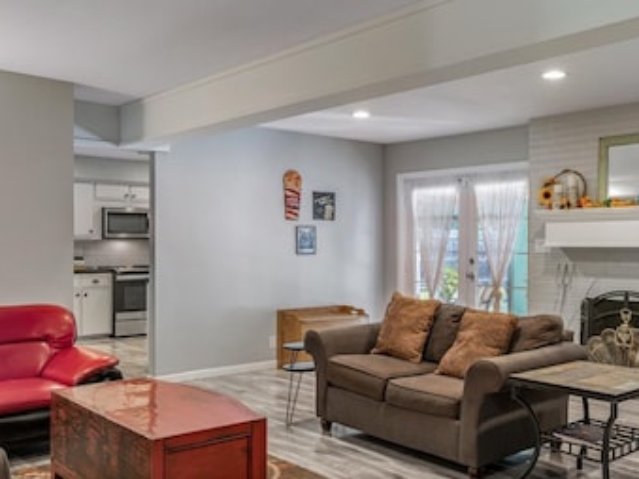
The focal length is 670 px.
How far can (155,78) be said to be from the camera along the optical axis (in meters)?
5.12

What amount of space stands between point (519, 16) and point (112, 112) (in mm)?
4302

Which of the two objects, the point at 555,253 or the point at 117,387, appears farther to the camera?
the point at 555,253

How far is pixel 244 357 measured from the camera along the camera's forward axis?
22.7ft

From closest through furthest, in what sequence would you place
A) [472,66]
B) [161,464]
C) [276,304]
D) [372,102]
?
[161,464]
[472,66]
[372,102]
[276,304]

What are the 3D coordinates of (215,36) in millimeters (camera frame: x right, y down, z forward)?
(-597, -1190, 4071)

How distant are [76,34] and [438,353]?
9.82 ft

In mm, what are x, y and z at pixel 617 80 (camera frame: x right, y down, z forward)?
(2183, -1168, 4763)

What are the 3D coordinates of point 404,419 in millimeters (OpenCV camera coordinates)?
(511, 1076, 3977)

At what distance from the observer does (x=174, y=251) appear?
6.51 meters

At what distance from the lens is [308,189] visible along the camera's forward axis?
7.48 meters

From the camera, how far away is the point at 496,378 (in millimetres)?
3397

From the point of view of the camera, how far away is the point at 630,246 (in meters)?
5.28

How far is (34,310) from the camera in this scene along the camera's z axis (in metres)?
4.81

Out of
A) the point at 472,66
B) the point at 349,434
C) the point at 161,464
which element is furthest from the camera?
the point at 349,434

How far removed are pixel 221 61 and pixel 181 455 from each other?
275 centimetres

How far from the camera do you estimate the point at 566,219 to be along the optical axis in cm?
574

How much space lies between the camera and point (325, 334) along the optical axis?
15.4ft

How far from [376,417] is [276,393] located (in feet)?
6.00

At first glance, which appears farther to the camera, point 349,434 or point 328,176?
point 328,176

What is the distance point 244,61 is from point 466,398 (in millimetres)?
2615

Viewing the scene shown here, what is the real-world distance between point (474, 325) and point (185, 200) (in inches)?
133
